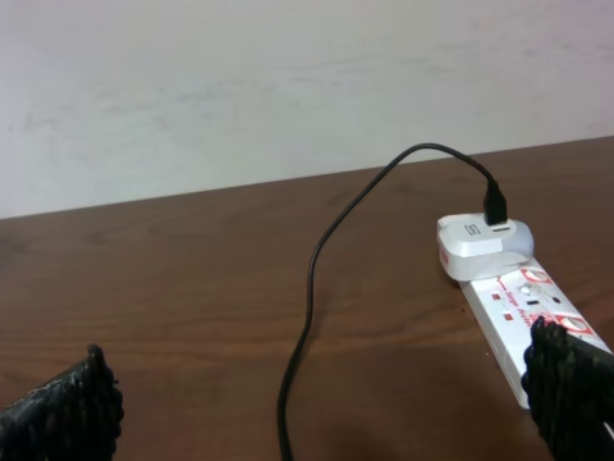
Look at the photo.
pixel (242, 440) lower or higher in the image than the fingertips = lower
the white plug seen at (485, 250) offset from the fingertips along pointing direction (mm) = 214
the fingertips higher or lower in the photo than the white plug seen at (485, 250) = lower
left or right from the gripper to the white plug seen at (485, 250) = right
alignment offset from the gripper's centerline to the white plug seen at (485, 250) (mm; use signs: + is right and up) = (136, -77)
